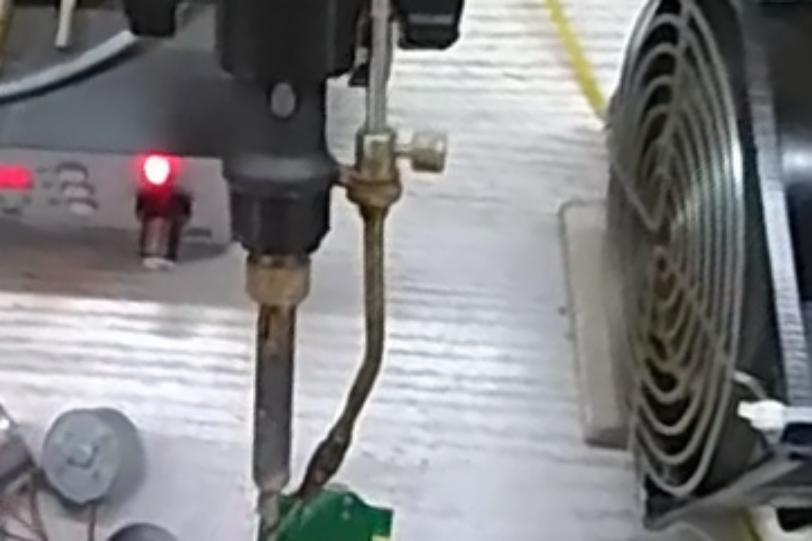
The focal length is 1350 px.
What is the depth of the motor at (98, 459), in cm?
36.3
